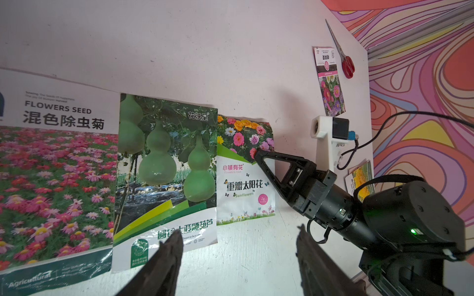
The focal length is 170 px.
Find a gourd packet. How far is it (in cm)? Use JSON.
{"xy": [164, 176], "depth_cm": 19.6}
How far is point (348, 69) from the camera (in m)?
0.51
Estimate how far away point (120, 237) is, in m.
0.17
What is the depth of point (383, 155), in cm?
62.9
